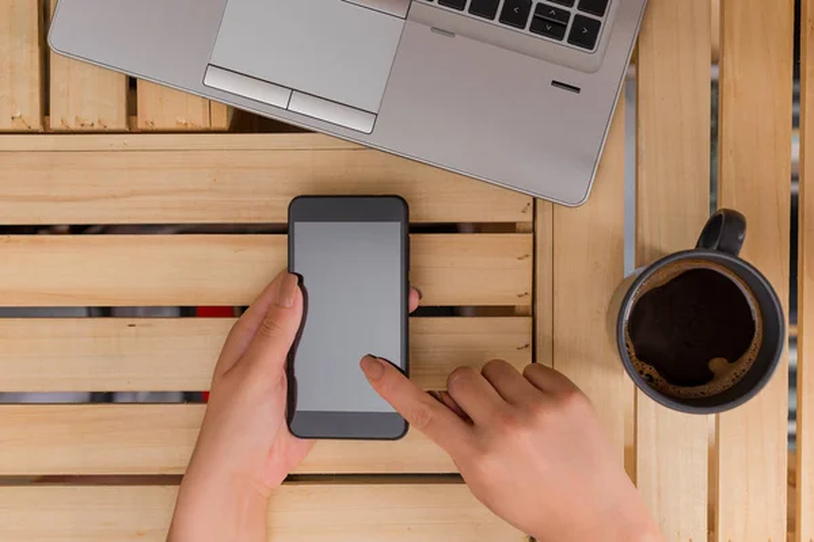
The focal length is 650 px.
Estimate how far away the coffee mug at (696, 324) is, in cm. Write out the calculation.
Edge pixels: (669, 254), (735, 407)
True size across the view ≈ 12.2 cm
Apparent size = √((735 − 669)² + (407 − 254)²) = 167 px
Distance = focal length × true size / apparent size = 650 × 12.2 / 167 = 47.5 cm
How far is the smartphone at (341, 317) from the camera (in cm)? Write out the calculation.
Edge pixels: (349, 196), (347, 440)
True size across the view ≈ 20.4 cm
Apparent size = √((349 − 347)² + (440 − 196)²) = 244 px
Distance = focal length × true size / apparent size = 650 × 20.4 / 244 = 54.3 cm
